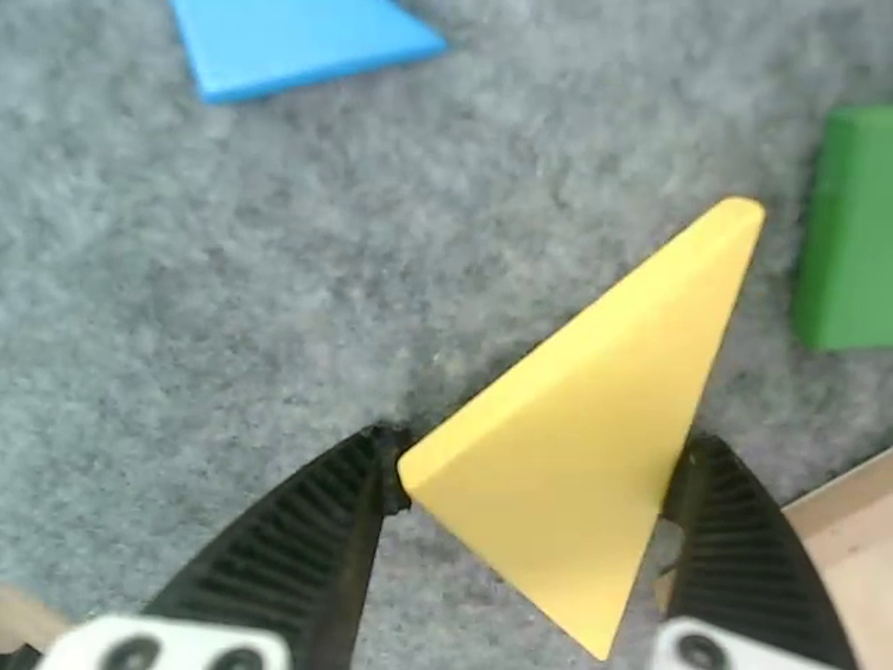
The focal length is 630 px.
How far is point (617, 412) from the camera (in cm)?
11.8
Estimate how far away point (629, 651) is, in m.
0.156
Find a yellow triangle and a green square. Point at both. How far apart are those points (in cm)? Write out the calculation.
Yellow triangle: at (547, 473), depth ≈ 12.2 cm
Green square: at (844, 282), depth ≈ 10.3 cm
Gap in the image plane ≈ 5.7 cm
Depth gap = 12.2 - 10.3 = 1.9 cm
Total distance = √(gap in the image plane² + depth gap²) = √(5.7² + 1.9²) = 6.0 cm
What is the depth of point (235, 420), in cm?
12.9
